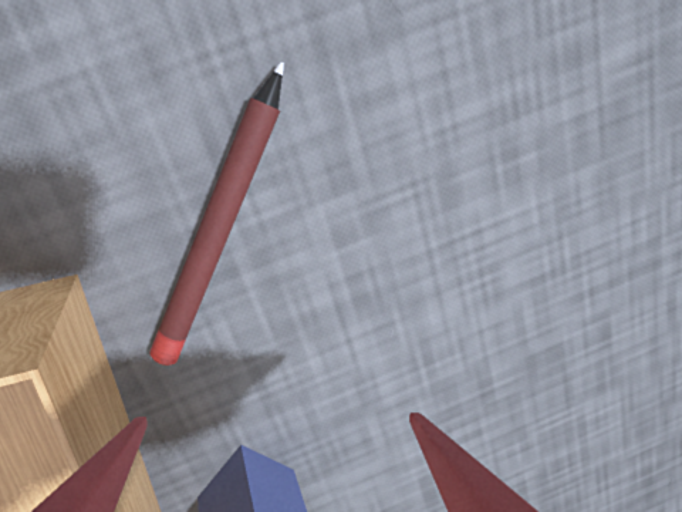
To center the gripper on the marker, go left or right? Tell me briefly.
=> Going by the photo, left.
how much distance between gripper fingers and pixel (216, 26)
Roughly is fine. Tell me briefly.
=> Distance is 127 mm.
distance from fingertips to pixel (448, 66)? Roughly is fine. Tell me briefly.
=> I estimate 142 mm.
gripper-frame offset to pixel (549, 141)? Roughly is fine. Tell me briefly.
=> Pixel (549, 141) is 113 mm to the right, 80 mm up and 83 mm forward.
